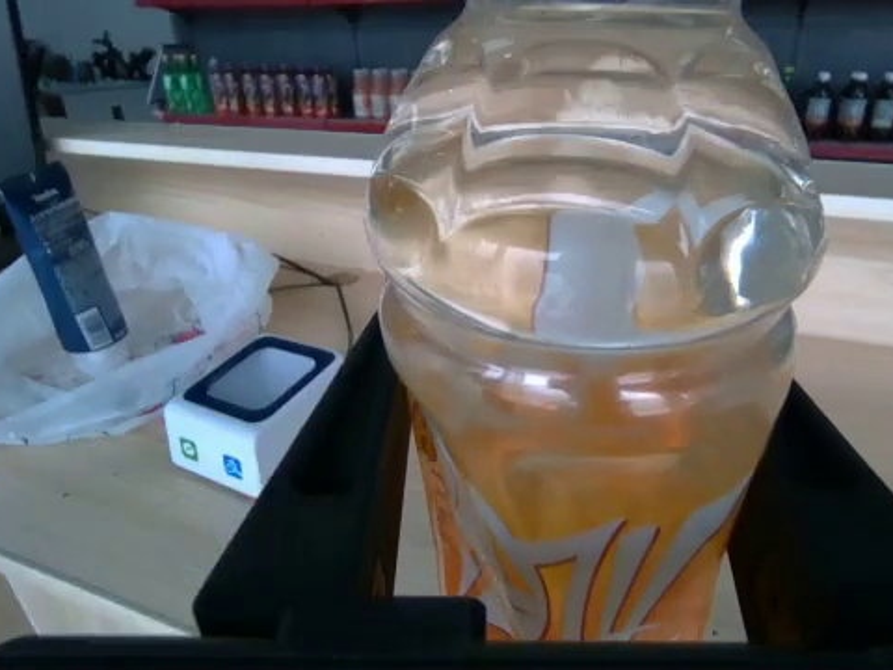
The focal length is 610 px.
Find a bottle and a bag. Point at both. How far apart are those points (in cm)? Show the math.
Bottle: pixel (856, 93), depth ≈ 160.1 cm
Bag: pixel (10, 391), depth ≈ 53.2 cm
Offset in the image plane ≈ 152.4 cm
Depth offset = 160.1 − 53.2 = 106.9 cm
Total distance = √(offset in the image plane² + depth offset²) = √(152.4² + 106.9²) = 186.2 cm
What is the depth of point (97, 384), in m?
0.483
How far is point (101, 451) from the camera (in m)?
0.461
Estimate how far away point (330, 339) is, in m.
0.618
